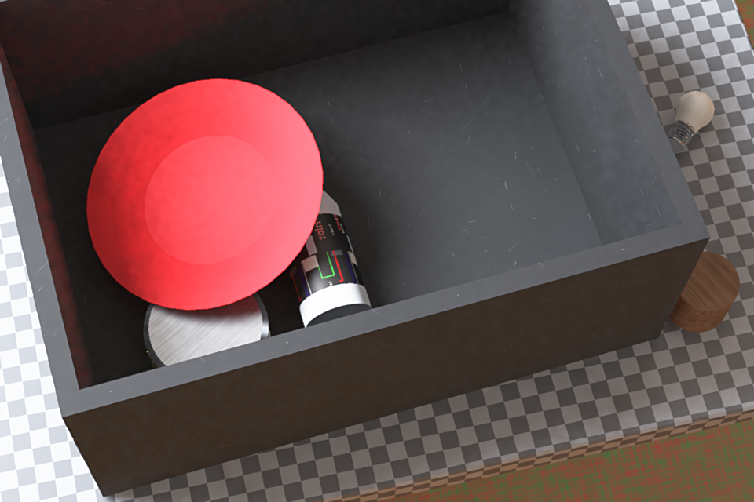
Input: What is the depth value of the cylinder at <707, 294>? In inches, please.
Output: Roughly 41.9in
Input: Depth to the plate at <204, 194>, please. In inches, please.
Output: Roughly 42.7in
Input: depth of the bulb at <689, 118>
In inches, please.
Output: Roughly 44.9in
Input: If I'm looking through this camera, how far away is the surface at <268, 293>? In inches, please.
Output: Roughly 43.3in
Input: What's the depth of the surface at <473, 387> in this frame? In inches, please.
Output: Roughly 42.0in
